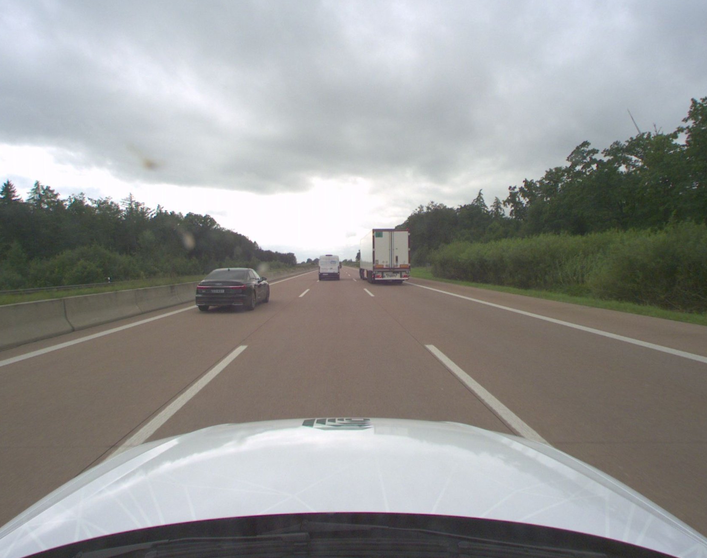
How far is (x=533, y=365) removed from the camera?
6.27 m

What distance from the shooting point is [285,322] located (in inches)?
436

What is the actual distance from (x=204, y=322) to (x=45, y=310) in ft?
11.8

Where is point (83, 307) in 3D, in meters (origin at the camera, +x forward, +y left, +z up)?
(10.32, 6.99, -0.72)

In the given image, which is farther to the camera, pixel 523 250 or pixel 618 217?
pixel 618 217

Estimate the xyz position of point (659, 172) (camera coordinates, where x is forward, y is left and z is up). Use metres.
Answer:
(45.93, -32.58, 11.36)

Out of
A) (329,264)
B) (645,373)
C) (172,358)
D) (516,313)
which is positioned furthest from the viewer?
(329,264)

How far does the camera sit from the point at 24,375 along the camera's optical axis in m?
5.66

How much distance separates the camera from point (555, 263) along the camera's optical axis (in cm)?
2588

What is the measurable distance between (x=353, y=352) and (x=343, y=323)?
3.39m

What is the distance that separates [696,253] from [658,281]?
8.58 ft

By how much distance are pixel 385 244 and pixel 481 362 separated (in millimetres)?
21609

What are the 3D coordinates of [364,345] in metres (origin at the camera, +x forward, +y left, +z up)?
(7.78, -0.17, -1.20)

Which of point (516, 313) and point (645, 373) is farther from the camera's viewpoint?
point (516, 313)

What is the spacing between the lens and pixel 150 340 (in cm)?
842

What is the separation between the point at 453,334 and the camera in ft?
29.2

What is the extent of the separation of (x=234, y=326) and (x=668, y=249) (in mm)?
15895

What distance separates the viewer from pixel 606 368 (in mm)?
6100

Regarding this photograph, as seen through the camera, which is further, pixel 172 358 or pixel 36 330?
pixel 36 330

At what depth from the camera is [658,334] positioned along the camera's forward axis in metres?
8.80

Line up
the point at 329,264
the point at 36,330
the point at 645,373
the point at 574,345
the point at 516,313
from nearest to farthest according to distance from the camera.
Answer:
the point at 645,373 → the point at 574,345 → the point at 36,330 → the point at 516,313 → the point at 329,264

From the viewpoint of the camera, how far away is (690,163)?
42.8 m

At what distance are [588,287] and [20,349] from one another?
24.1 meters
